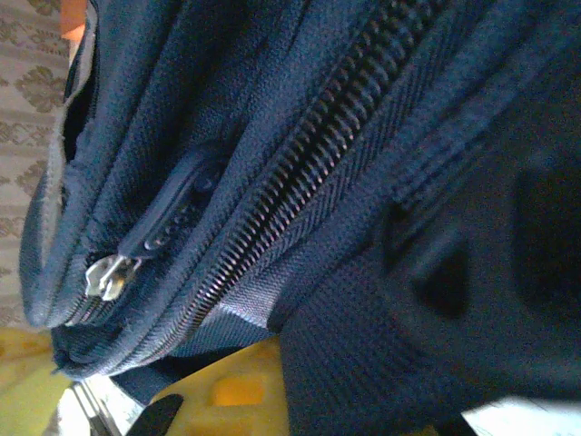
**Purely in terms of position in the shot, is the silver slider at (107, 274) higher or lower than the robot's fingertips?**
The silver slider at (107, 274) is higher in the shot.

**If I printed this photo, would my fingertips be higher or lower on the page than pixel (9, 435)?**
The fingertips are higher in the photo.

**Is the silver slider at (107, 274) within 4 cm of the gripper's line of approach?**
No.

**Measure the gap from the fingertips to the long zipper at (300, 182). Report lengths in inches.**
My estimate: 1.8 in.

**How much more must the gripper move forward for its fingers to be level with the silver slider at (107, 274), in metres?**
Something like 0.017 m.

